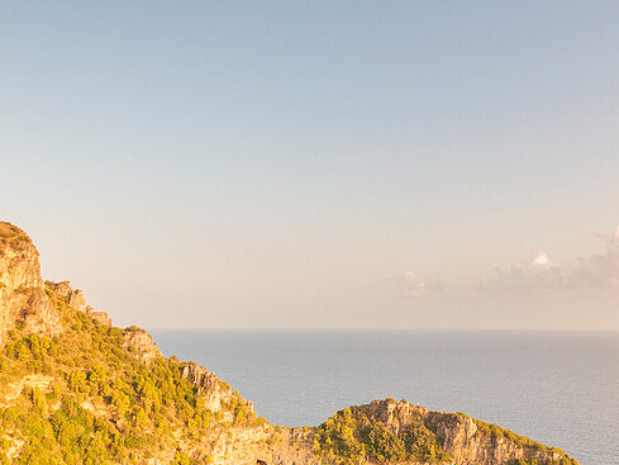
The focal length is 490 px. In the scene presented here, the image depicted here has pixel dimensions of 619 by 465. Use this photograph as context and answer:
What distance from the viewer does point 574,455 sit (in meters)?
64.0

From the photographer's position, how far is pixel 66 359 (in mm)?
70381

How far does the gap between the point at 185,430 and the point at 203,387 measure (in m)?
7.87

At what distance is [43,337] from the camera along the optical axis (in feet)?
233

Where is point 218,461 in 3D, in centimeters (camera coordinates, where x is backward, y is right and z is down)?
(-6468, -1141, 3156)

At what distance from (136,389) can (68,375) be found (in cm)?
826

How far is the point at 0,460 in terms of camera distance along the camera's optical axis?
53.6m

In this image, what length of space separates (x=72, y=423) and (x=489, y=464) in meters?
52.0

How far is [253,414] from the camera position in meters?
73.3

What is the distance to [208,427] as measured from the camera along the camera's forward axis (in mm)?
67407

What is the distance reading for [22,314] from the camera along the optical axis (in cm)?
7228

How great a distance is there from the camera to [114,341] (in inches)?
3127

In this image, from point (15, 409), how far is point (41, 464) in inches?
290

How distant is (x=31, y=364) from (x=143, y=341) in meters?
16.6

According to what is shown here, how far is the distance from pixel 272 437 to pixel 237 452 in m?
5.78

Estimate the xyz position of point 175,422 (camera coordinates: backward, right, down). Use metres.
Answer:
(-67.03, -17.10, 26.62)

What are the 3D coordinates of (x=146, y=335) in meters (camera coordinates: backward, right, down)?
(-79.97, -23.80, 17.29)

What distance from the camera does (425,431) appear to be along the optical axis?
211 feet
